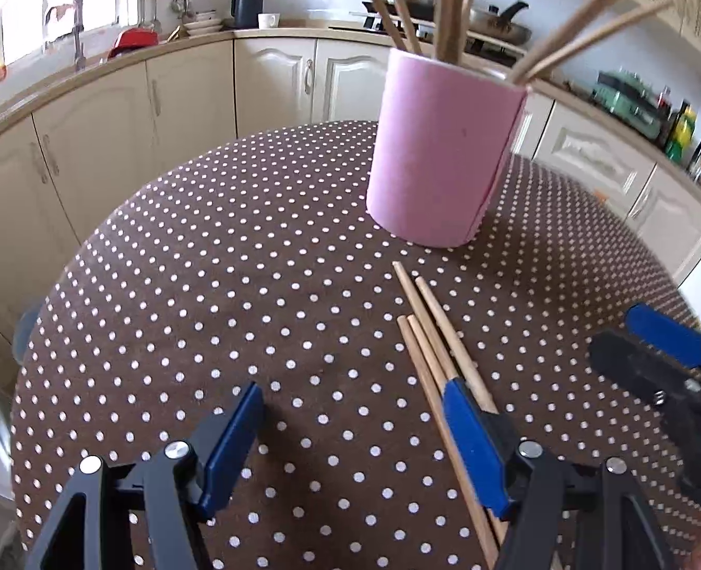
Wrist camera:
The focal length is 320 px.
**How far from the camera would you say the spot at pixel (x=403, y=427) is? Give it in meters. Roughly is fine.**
Roughly 0.11 m from the viewpoint.

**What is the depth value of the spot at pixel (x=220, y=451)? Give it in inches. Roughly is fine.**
About 3 in.

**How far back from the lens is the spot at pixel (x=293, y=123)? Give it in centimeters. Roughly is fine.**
Its depth is about 117 cm.

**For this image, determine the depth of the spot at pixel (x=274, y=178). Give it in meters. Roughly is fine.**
Maybe 0.23 m.

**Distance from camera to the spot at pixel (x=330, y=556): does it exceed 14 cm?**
No.

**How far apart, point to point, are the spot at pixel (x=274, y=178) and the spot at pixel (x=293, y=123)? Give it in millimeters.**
It's about 1124 mm.

